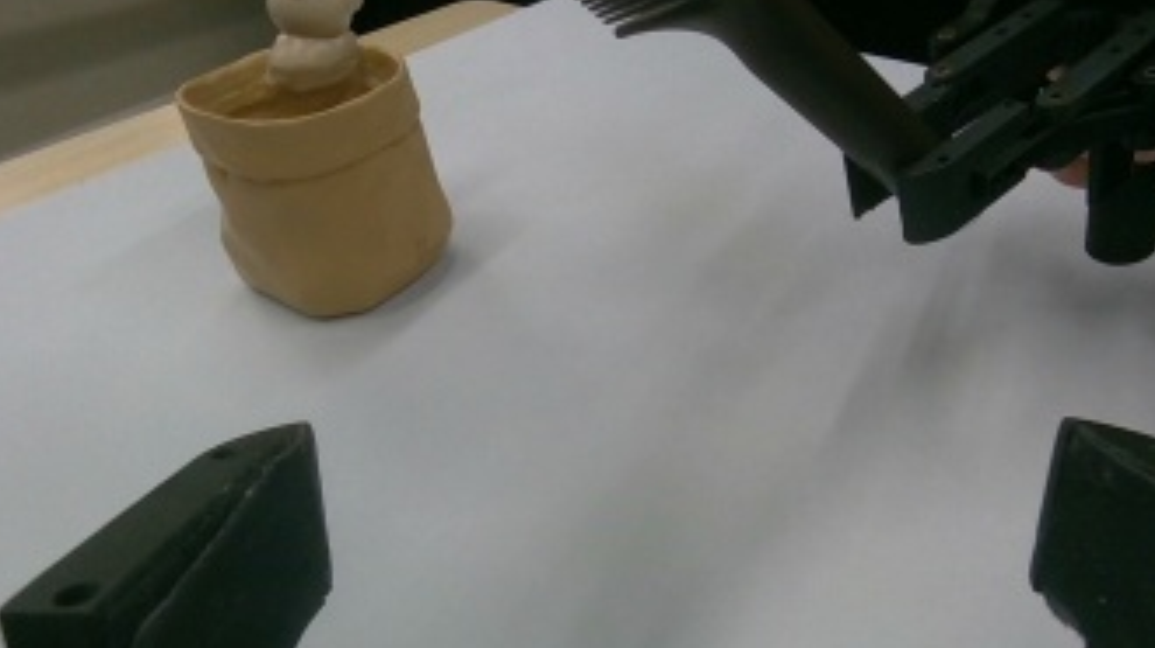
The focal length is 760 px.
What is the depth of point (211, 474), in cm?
7.7
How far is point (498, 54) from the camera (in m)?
0.491
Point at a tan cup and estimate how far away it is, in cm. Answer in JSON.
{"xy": [337, 215], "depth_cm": 25.7}
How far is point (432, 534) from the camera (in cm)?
21.5
